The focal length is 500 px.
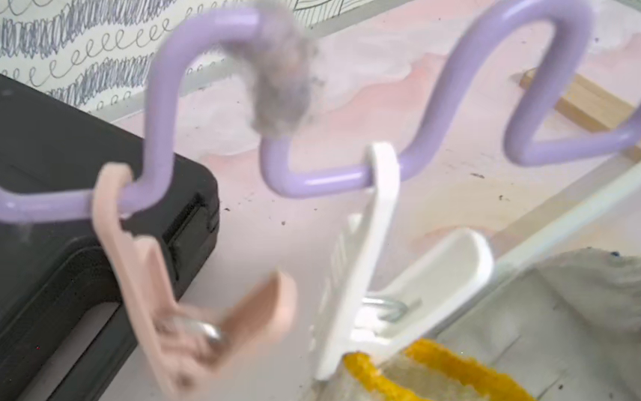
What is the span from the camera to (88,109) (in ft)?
1.297

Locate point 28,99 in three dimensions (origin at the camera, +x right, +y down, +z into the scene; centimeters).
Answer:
(-18.0, -5.9, 28.1)

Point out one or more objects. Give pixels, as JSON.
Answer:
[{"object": "white clip", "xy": [349, 297]}, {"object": "pink clip", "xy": [175, 316]}]

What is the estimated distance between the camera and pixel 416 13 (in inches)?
21.17

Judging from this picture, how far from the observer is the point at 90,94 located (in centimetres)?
38.9

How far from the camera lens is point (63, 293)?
22.8 centimetres

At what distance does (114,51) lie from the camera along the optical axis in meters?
0.381

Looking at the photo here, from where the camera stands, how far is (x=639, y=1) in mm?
670

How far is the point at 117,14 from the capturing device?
1.199 feet

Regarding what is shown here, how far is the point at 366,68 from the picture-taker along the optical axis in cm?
46.7

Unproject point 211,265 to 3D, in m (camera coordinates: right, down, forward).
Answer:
(-0.069, 0.038, 0.306)
